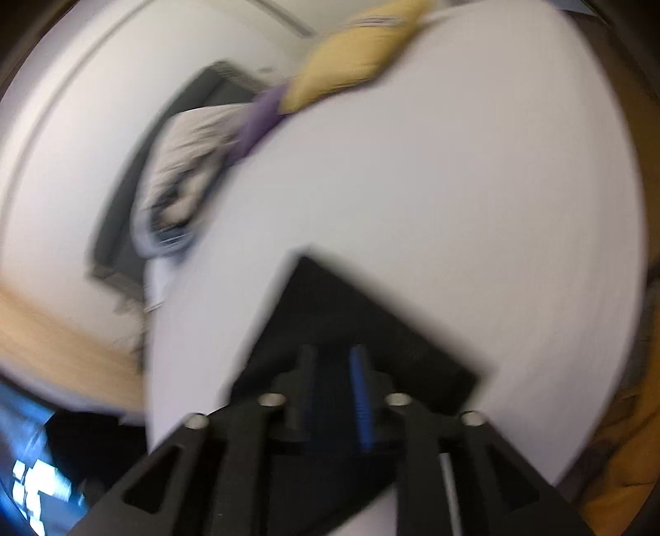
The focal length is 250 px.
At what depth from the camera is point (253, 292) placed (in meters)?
0.34

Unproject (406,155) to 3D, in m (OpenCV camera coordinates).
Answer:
(0.079, -0.128, 0.226)

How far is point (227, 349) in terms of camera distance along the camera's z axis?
325 mm

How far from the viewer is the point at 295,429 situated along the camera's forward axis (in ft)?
0.21

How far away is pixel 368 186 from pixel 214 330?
0.33 metres

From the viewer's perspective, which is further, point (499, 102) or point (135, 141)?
point (135, 141)

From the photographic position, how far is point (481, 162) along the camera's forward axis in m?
0.16

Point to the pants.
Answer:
(351,313)

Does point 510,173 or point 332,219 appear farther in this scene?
point 332,219

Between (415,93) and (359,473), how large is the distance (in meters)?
0.43

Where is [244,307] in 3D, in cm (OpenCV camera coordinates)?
(-11.7, 3.6, 33.9)

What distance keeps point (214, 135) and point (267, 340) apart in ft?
3.49

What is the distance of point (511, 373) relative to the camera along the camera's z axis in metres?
0.09

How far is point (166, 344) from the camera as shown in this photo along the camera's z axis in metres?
0.71

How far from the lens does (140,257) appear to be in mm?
1550

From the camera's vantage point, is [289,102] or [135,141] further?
[135,141]

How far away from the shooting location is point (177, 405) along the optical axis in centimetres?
40.5

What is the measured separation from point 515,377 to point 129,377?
87.30 inches
